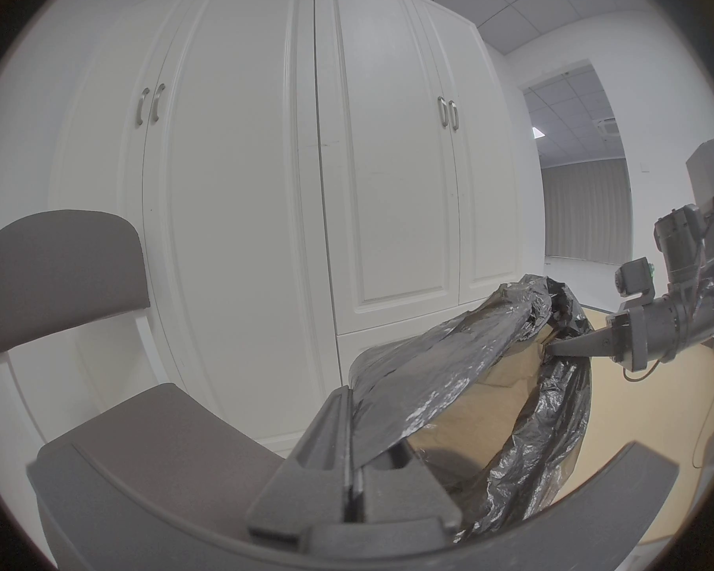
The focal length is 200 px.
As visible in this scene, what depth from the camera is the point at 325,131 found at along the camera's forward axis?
1.274 feet

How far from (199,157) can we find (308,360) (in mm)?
520

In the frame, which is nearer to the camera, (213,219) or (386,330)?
(213,219)

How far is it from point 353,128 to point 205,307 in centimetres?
52.1

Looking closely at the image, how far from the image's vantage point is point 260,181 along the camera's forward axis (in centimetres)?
36.7

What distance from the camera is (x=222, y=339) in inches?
15.51

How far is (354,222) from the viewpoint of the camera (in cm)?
45.1

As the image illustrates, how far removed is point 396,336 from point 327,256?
0.928ft

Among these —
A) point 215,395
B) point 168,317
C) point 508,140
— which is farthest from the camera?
point 508,140

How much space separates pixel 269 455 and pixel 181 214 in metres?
0.45

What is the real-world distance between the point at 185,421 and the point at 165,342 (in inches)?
8.98

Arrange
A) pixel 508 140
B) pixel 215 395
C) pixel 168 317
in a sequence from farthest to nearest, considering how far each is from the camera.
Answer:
pixel 508 140, pixel 215 395, pixel 168 317

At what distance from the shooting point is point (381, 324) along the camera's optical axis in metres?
0.52

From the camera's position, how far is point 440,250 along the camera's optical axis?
21.63 inches

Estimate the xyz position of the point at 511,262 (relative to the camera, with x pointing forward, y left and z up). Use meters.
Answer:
(0.685, -0.601, 0.091)

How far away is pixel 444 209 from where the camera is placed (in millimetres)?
531

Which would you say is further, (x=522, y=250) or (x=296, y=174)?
(x=522, y=250)

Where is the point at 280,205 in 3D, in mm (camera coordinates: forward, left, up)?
(390, 157, 166)

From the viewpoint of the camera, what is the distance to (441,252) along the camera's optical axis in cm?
55.2

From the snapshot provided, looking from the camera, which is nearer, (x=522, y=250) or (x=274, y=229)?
(x=274, y=229)

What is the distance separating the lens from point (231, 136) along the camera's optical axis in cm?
32.4

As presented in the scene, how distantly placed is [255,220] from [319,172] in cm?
17.2

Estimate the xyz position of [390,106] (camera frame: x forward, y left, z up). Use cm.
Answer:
(42.3, -9.0, 46.6)
